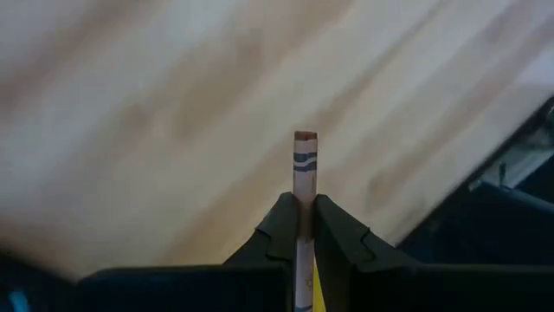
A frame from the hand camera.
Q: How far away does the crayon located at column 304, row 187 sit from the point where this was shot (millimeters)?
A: around 94 mm
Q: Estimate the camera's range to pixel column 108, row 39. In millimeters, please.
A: around 143 mm
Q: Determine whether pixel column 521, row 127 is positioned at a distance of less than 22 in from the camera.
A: yes
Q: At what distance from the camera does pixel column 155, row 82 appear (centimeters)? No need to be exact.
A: around 16 cm
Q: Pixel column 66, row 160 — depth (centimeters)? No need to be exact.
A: around 16 cm
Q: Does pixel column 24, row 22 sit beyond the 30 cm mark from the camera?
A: no
